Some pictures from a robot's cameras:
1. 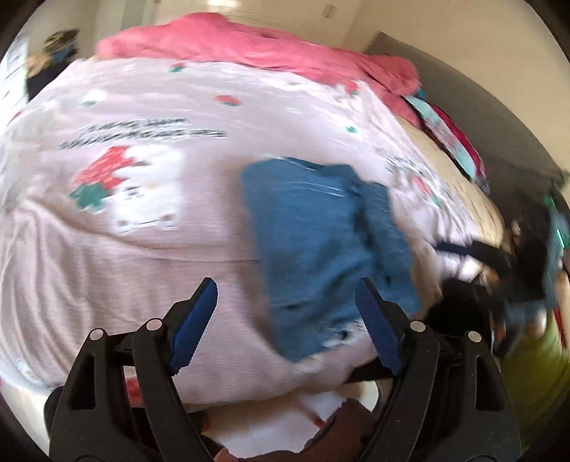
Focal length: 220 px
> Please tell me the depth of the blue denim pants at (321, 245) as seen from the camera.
The camera is 174mm from the blue denim pants at (321, 245).
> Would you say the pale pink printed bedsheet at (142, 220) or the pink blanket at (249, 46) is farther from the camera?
The pink blanket, it's more distant.
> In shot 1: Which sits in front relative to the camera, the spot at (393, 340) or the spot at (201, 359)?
Should be the spot at (393, 340).
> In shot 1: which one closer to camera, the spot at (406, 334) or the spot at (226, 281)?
Should be the spot at (406, 334).
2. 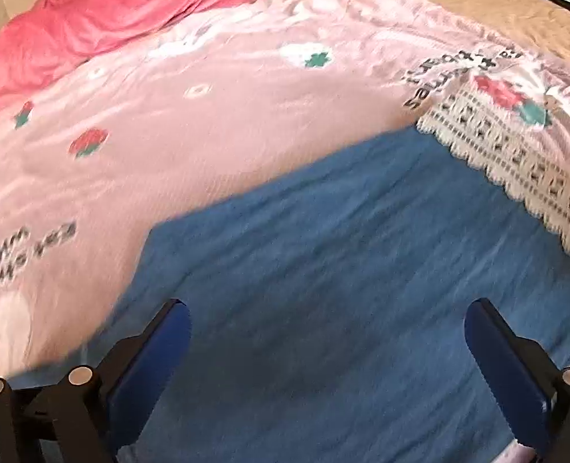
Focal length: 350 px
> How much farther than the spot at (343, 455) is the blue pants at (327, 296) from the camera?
I'd say 53mm.
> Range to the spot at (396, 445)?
The camera is 139mm from the spot at (396, 445).
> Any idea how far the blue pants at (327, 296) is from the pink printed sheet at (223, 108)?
roughly 258mm
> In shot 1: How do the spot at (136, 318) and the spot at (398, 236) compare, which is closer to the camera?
That would be the spot at (136, 318).
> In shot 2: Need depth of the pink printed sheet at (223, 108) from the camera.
Its depth is about 364mm.
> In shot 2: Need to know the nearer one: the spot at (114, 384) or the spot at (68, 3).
The spot at (114, 384) is in front.
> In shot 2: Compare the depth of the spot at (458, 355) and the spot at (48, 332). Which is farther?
The spot at (48, 332).
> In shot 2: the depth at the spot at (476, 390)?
147mm from the camera.
